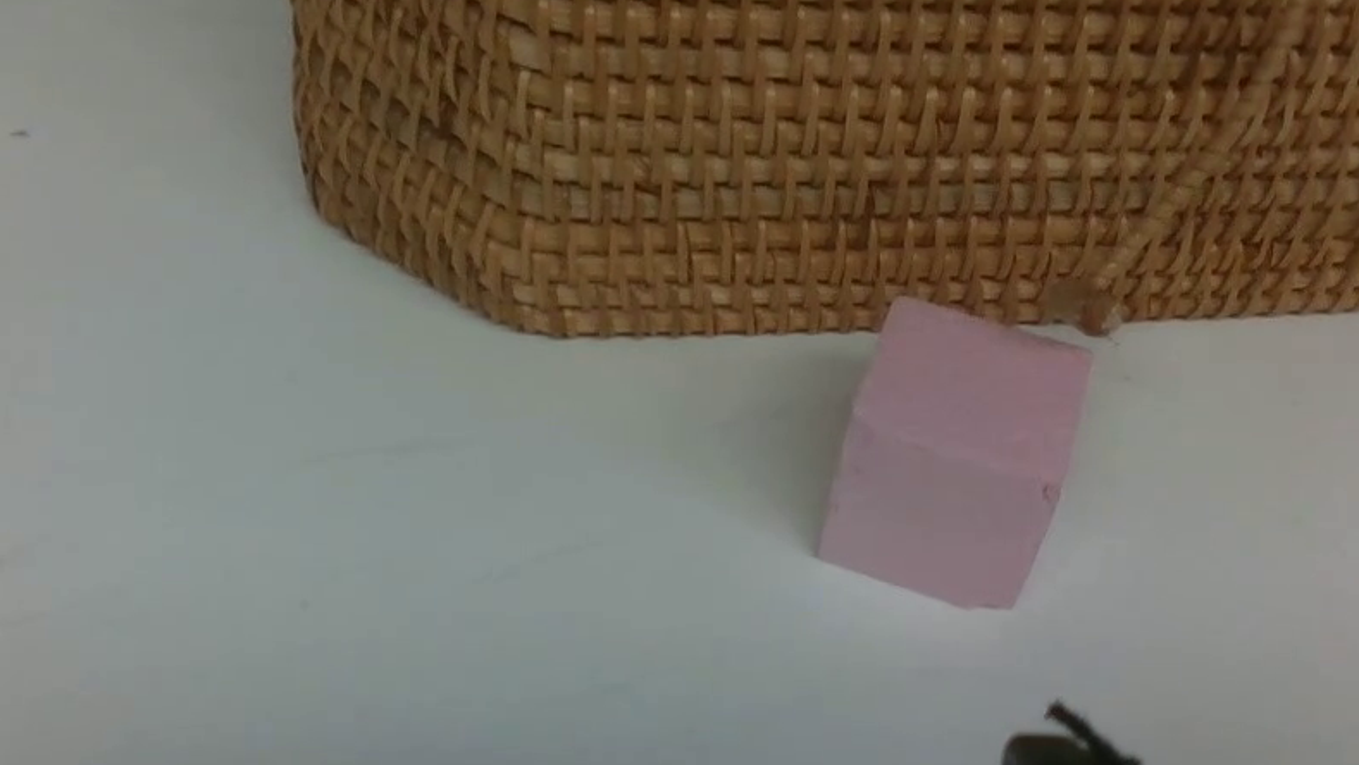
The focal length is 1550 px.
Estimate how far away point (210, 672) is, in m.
0.242
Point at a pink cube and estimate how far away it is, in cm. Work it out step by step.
Pixel: (970, 391)
Edge pixels: (914, 589), (995, 324)
Apparent size = sqrt((995 - 914)^2 + (589 - 324)^2) = 277 px
Real size ≈ 4.7 cm
Distance = focal length * real size / apparent size = 1550 * 4.7 / 277 = 26.3 cm
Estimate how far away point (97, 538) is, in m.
0.258
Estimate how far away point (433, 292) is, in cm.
30.9
